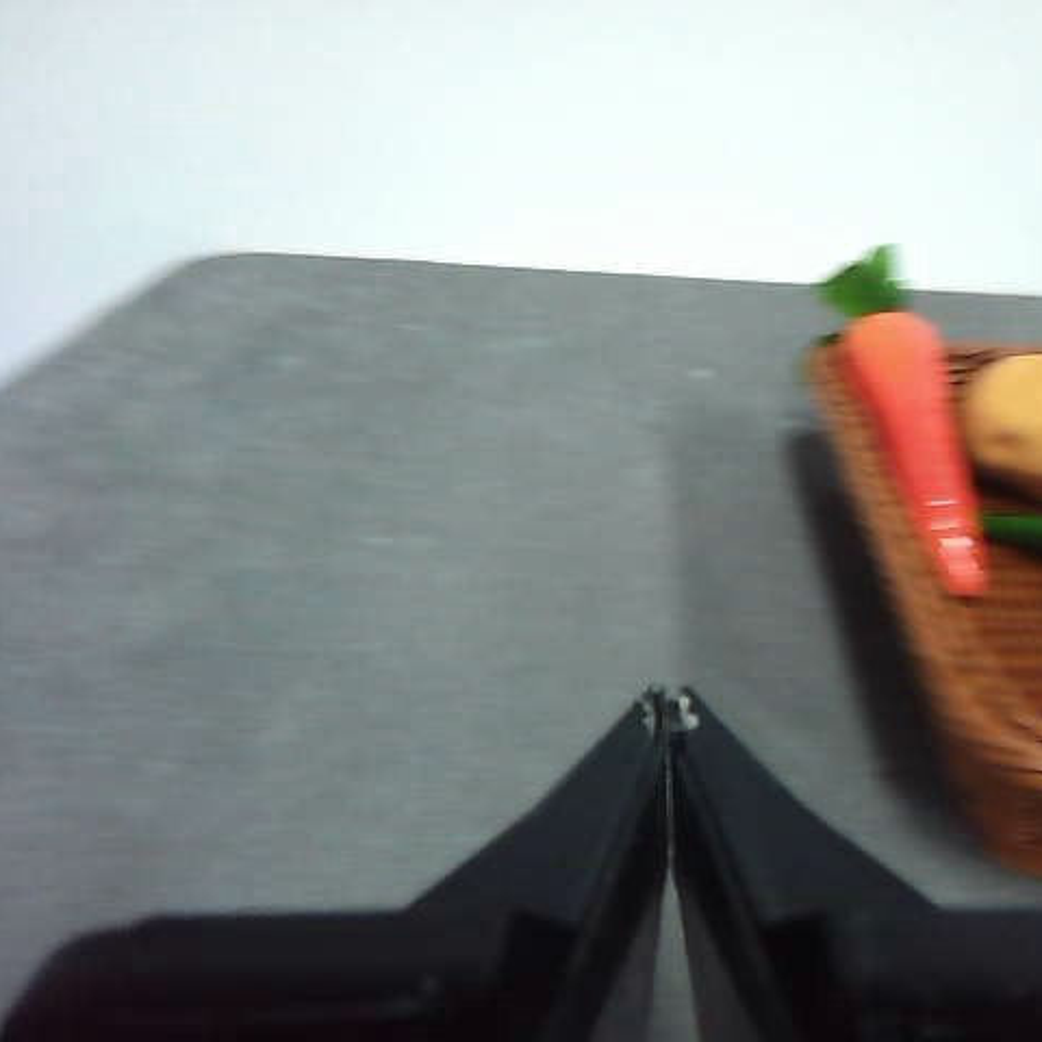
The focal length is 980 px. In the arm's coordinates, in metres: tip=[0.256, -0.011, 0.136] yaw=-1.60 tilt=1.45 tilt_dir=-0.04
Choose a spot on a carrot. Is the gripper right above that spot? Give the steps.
Carrot: pixel (919, 435)
Spot straight below the gripper: below the picture
Error right in the picture ≈ 0.107 m
Error up in the picture ≈ 0.266 m
Picture right, in the arm's axes = (cos(yaw), sin(yaw)) = (cos(-1.60), sin(-1.60)) = (-0.029, -1.000)
Picture up, in the arm's axes = (-sin(yaw), cos(yaw)) = (1.000, -0.029)
Move = error right × picture right + error up × picture up = 0.107 × (-0.029, -1.000) + 0.266 × (1.000, -0.029) = (0.263, -0.115) m
Target = tip + move = (0.256, -0.011) + (0.263, -0.115) = (0.519, -0.126) m
Length of the move = √(0.263² + (-0.115)²) = 0.287 m
Lined up (within 0.02 m)? 0.287 ≥ 0.02, so no
